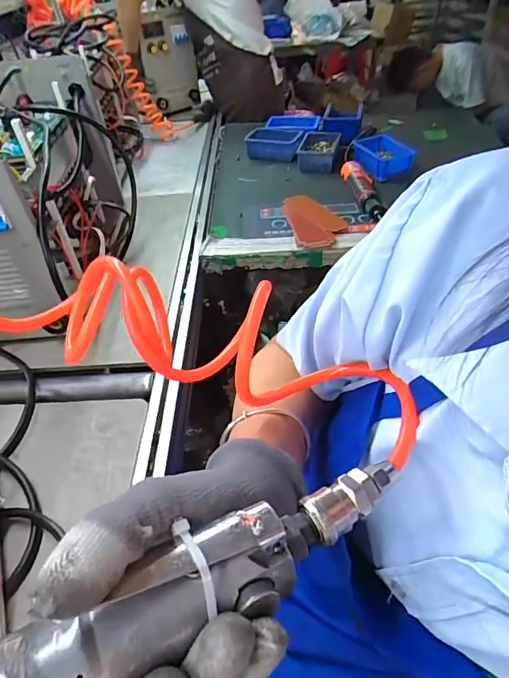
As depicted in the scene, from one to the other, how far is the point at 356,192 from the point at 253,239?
0.269 m

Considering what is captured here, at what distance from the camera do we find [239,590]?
0.572 ft

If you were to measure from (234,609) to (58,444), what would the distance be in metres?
0.498

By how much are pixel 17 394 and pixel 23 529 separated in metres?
0.258

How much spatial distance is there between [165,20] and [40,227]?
3.734ft

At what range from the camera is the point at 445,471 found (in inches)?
9.40

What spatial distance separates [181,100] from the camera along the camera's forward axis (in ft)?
5.140

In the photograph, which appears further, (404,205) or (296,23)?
(296,23)

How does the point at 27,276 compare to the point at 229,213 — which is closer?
the point at 27,276

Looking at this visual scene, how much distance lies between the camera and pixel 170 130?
1.401 metres

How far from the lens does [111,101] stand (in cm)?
120.1

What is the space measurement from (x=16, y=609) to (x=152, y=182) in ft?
3.376

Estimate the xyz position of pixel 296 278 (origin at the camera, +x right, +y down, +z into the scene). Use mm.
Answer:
(114, -165, 1217)

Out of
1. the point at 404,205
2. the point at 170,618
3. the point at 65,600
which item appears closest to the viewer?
the point at 65,600

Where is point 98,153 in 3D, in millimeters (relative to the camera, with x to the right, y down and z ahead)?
(-325, -385, 921)

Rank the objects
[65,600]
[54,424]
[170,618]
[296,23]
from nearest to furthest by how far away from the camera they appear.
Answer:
[65,600] → [170,618] → [54,424] → [296,23]

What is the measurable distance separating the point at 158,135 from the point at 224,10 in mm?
528

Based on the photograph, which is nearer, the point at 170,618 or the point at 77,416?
the point at 170,618

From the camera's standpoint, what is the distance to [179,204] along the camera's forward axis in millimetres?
1078

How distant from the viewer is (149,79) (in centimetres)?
143.5

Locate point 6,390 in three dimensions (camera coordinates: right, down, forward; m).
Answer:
(-0.394, 0.082, 0.703)

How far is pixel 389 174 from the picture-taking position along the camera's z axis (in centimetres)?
102.1

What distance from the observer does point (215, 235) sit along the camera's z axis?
89.8cm
